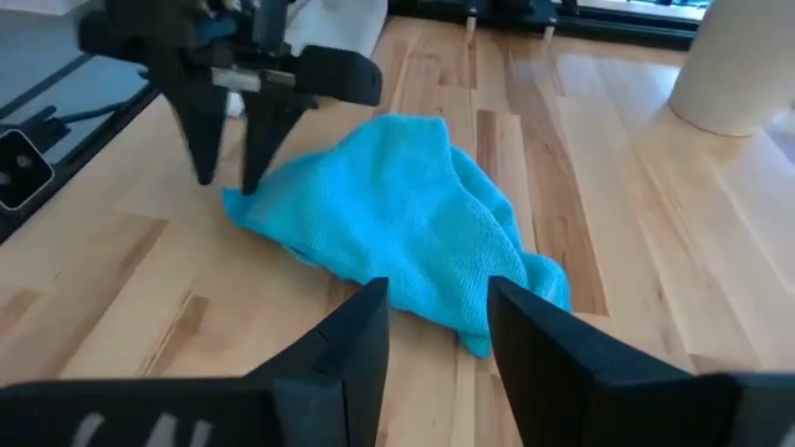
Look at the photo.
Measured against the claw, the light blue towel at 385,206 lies left.
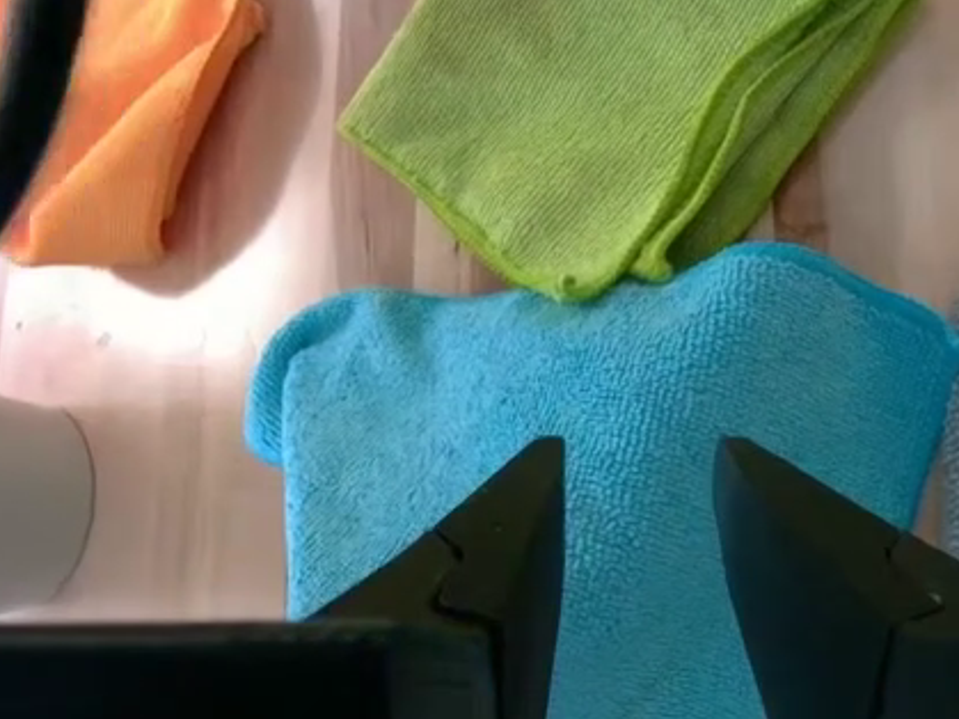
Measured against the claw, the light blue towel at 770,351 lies right.
